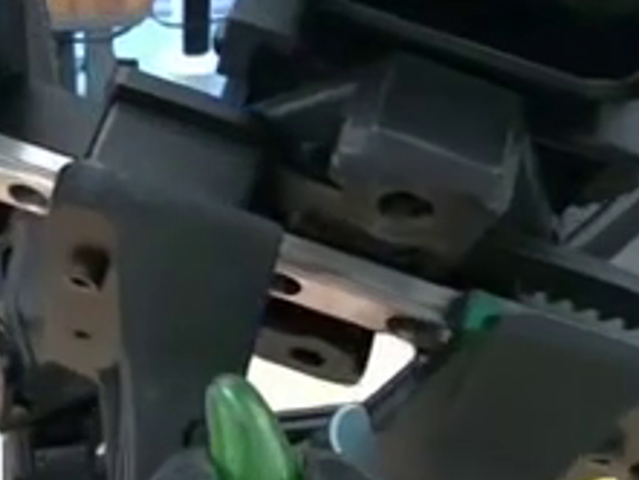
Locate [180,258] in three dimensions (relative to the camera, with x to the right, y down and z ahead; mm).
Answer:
(-19, 3, 123)

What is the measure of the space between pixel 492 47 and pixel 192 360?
56 millimetres

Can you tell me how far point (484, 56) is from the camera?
127mm

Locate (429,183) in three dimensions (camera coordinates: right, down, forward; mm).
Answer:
(13, -7, 120)

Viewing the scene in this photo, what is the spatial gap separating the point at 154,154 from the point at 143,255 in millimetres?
14

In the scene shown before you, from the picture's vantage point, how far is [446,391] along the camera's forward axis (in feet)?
0.426

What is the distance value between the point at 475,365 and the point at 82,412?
0.370 metres

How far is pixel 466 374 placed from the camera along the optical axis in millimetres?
127

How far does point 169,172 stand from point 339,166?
0.076 ft

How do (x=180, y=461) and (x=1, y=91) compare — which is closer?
(x=180, y=461)

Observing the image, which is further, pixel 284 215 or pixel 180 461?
pixel 284 215

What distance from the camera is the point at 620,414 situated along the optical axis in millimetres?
130

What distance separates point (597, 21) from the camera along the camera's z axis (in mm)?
122

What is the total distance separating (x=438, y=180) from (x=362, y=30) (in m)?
0.022

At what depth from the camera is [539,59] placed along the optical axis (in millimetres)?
128

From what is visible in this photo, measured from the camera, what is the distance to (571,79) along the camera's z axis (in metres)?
0.128

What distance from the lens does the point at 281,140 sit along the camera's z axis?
13.2cm

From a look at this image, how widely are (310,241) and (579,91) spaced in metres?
0.041

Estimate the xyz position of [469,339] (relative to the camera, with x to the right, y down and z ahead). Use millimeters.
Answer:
(20, 14, 130)

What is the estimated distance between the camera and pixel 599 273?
14.6 centimetres
